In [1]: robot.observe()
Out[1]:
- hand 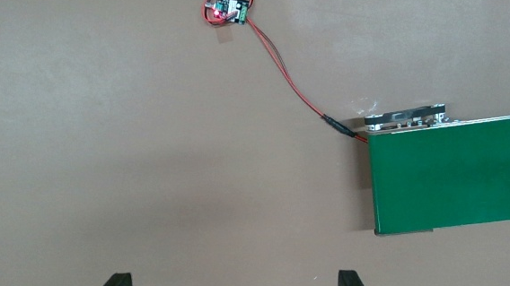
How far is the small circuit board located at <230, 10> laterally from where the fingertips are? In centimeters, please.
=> left 3.4 centimetres
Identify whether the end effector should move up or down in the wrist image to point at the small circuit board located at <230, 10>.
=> up
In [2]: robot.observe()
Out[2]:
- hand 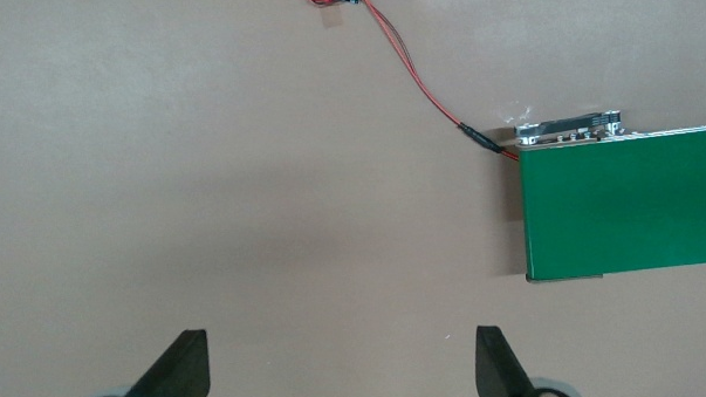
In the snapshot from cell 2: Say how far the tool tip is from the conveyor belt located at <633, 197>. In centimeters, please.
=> around 43.3 centimetres
